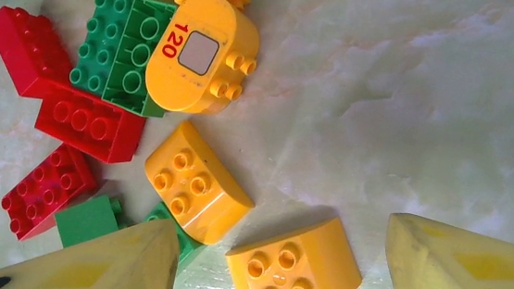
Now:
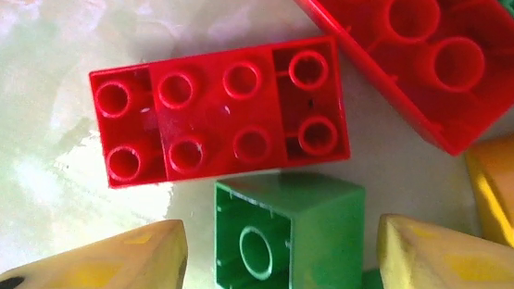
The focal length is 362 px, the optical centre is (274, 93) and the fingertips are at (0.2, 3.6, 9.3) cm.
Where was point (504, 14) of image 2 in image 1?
[99, 103]
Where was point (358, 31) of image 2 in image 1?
[68, 135]
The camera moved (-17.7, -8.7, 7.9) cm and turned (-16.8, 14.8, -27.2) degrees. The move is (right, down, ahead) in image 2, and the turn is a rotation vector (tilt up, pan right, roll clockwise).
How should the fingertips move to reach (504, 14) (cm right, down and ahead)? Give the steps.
Same point in image 1: (99, 103)
Lens distortion: small
With the camera's turn undone = (99, 103) rotated by (16.8, -14.8, 27.2) degrees = (-5, -142)
Parallax in x = -5 - 504 = -509 px
Pixels from centre = -5 - 274 = -279 px
Depth = (focal length * move right - pixels from centre * move ahead) / parallax = (362 * (-17.7) - (-279) * 7.9) / (-509) = (-6407.4 - (-2204.1)) / (-509) = -4203.3 / (-509) = 8.3 cm
Right of the camera = (x - centre x) * depth / focal length = (504 - 274) * 8.3 / 362 = 5.3 cm
Down from the camera = (y - centre y) * depth / focal length = (14 - 93) * 8.3 / 362 = -1.8 cm
From the fingertips = (right, down, depth) - fingertips = (5.3, -1.8, 8.3) - (0.2, 3.6, 9.3) = (5.1, -5.4, -1.0) cm
Between the fingers? no
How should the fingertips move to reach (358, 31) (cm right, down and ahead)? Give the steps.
Same point in image 1: (68, 135)
Lens distortion: small
With the camera's turn undone = (68, 135) rotated by (16.8, -14.8, 27.2) degrees = (-62, -126)
Parallax in x = -62 - 358 = -420 px
Pixels from centre = -62 - 274 = -336 px
Depth = (focal length * move right - pixels from centre * move ahead) / parallax = (362 * (-17.7) - (-336) * 7.9) / (-420) = (-6407.4 - (-2654.4)) / (-420) = -3753 / (-420) = 8.9 cm
Right of the camera = (x - centre x) * depth / focal length = (358 - 274) * 8.9 / 362 = 2.1 cm
Down from the camera = (y - centre y) * depth / focal length = (31 - 93) * 8.9 / 362 = -1.5 cm
From the fingertips = (right, down, depth) - fingertips = (2.1, -1.5, 8.9) - (0.2, 3.6, 9.3) = (1.9, -5.1, -0.4) cm
Between the fingers? no
